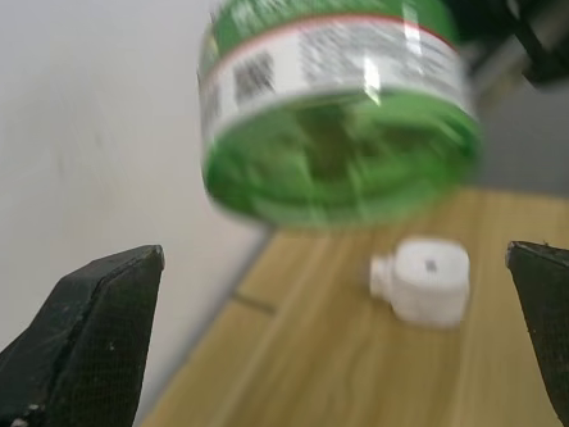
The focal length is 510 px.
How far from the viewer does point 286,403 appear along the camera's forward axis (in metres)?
0.335

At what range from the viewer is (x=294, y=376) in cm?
35.4

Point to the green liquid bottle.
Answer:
[337, 103]

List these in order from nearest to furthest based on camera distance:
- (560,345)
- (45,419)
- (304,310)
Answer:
(45,419), (560,345), (304,310)

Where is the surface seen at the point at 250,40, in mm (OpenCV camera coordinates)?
(-6, -30, 89)

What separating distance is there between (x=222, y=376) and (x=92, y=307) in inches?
12.19

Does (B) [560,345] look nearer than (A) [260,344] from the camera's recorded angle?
Yes

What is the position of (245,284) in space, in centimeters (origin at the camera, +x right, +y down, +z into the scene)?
(-3.5, 6.2, 44.7)

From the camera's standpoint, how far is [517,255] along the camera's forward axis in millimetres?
98

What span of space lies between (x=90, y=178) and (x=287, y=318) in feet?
0.645

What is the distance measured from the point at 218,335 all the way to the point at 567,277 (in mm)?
341

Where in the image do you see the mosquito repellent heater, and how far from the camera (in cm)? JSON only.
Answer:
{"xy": [424, 282], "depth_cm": 35.7}

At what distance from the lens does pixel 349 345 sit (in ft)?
1.219

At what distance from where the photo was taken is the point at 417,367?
0.346 metres

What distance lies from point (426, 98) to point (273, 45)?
2.7cm

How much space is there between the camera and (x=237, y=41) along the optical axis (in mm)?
90

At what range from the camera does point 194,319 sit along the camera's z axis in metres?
0.390

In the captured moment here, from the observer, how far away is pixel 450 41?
9.1 centimetres

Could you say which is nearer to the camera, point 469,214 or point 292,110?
point 292,110
